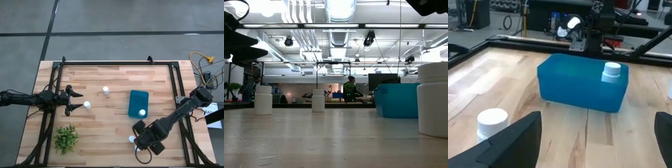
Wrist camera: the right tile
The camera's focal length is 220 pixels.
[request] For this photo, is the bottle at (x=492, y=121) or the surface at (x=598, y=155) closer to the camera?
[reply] It looks like the bottle at (x=492, y=121) is nearer.
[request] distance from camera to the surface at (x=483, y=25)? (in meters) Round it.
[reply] 3.75 m or so.
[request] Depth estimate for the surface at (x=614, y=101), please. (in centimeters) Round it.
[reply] Close to 44 cm.
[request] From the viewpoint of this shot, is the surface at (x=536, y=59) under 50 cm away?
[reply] no
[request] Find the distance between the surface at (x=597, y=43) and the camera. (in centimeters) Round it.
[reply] It's about 76 cm away.
